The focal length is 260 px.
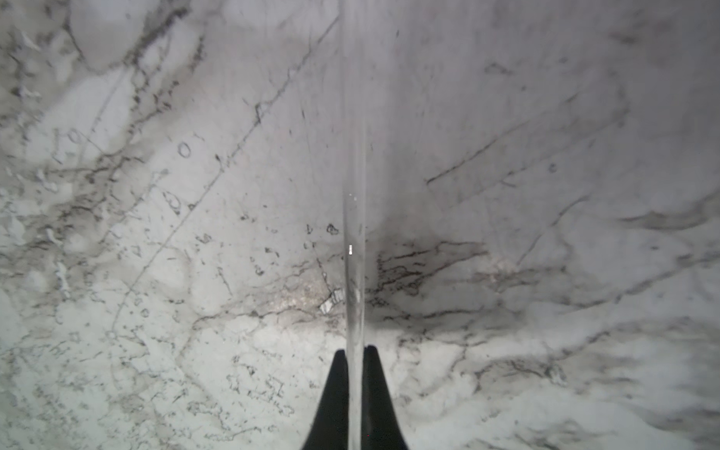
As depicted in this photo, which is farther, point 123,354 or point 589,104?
point 123,354

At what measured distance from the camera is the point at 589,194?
84 millimetres

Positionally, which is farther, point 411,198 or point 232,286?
point 232,286

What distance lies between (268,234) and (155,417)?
138mm

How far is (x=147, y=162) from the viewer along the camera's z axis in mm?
103

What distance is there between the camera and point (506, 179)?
86 mm

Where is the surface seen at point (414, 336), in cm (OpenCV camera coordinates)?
(2.2, 4.2, 10.8)

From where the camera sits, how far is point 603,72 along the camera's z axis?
2.92 inches

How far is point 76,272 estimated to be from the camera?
0.416 feet

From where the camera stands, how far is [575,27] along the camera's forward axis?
72 millimetres

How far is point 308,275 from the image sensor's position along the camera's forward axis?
107 millimetres

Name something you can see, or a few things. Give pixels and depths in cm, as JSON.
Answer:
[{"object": "long thin stick", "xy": [353, 219], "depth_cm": 9.7}]

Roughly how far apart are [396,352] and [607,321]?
0.246ft

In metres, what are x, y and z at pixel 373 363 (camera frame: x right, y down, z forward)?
(0.004, 0.042, 0.086)

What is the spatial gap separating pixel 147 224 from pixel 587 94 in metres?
0.167

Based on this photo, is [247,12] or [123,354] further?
[123,354]

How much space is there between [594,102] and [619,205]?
3.1 cm

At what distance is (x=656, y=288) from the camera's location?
0.089 meters
